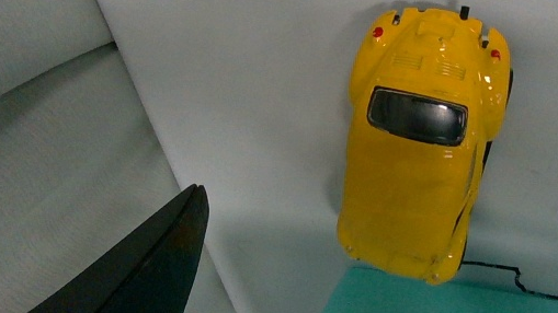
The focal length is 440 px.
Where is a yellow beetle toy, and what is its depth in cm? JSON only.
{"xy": [425, 145], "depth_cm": 11.6}
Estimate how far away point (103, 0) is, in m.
0.18
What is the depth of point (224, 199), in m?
0.22
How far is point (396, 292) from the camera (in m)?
0.17
